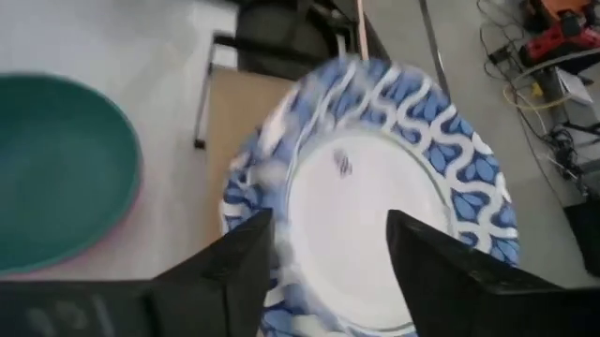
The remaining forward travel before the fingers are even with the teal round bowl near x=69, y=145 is 16.3 cm.
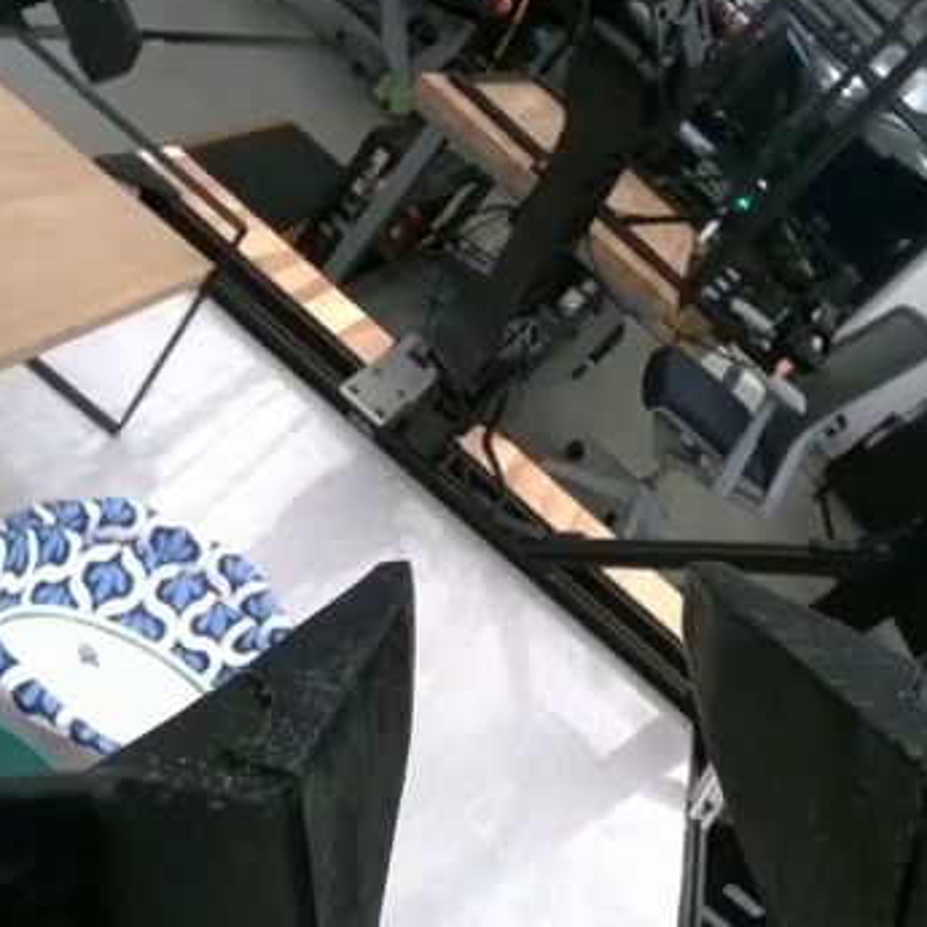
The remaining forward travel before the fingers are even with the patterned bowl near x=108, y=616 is 30.9 cm.
